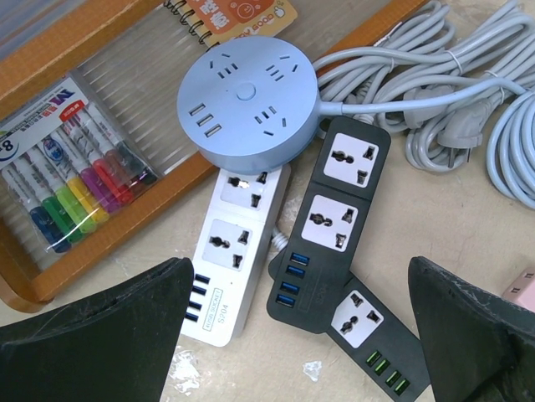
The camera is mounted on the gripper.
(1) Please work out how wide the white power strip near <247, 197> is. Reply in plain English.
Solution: 5.5 cm, roughly.
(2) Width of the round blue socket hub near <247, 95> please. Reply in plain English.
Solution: 10.5 cm or so.
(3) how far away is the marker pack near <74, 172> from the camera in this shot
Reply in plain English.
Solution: That's 29.5 cm.
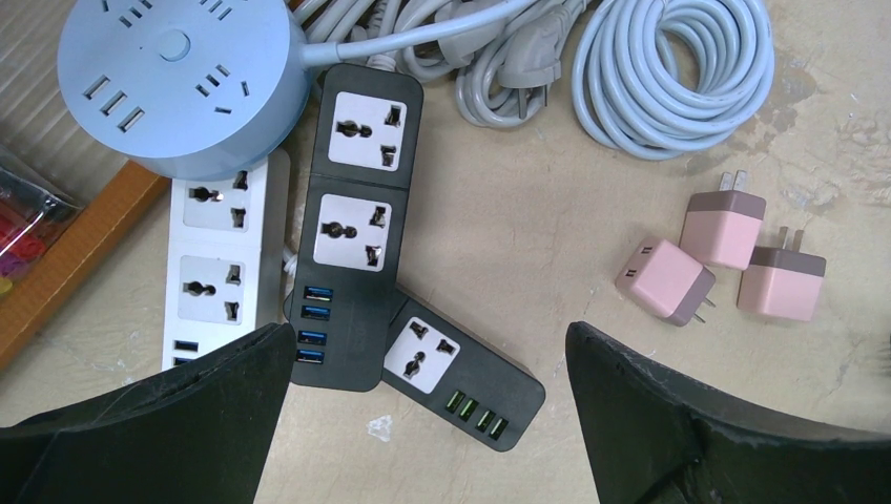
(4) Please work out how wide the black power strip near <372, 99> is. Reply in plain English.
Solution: 4.7 cm, roughly.
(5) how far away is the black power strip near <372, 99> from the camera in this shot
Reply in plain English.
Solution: That's 21.8 cm.
